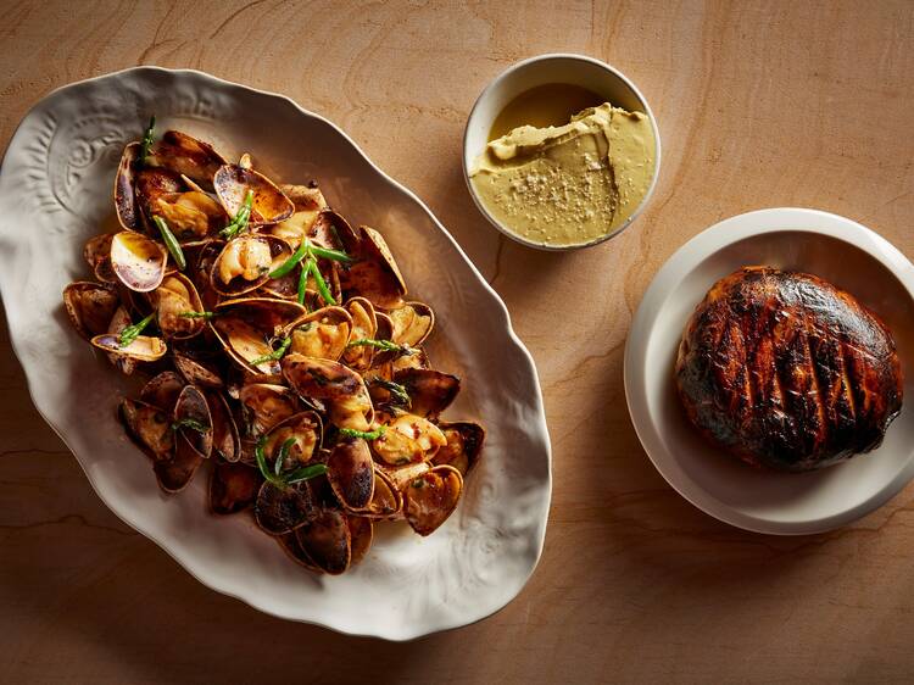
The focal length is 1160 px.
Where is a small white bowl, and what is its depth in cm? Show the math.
Pixel: (541, 77)
Endpoints: (463, 152), (634, 84)
Apparent size = √((634 − 463)² + (152 − 84)²) = 184 px
Physical size ≈ 9.0 cm
Depth = focal length × physical size / apparent size = 1160 × 9.0 / 184 = 56.7 cm
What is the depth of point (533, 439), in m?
0.560
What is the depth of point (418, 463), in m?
0.545
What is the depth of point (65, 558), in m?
0.604
